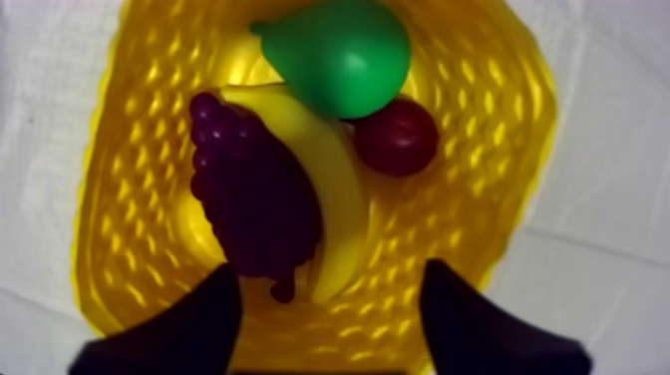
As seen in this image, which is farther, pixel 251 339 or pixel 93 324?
pixel 251 339

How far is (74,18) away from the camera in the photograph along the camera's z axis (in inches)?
7.47

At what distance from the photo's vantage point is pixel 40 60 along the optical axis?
0.633ft

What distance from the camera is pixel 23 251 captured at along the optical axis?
226 millimetres

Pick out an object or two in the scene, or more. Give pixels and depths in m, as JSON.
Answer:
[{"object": "basket", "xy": [480, 199], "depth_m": 0.185}, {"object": "green pear", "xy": [344, 56], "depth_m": 0.166}, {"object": "small red fruit", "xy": [398, 136], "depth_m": 0.199}, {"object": "banana", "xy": [319, 180], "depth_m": 0.204}]

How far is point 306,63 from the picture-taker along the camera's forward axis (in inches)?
6.88

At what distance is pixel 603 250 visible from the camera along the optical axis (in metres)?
0.290

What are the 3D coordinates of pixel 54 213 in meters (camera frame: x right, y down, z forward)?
(-0.211, 0.018, 0.223)

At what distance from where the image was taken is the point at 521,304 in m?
0.292

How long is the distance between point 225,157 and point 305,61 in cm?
6.2

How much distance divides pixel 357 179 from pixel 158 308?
0.423ft

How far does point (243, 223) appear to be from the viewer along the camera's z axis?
0.193 meters

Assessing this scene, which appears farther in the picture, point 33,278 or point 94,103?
point 33,278

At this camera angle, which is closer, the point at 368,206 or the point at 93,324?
the point at 93,324

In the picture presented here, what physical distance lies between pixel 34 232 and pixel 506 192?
0.318 m

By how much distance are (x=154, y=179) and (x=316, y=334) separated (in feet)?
0.403

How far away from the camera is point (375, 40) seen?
0.165 meters

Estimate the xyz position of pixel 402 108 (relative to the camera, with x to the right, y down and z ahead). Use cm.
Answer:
(3.0, -4.2, 19.9)
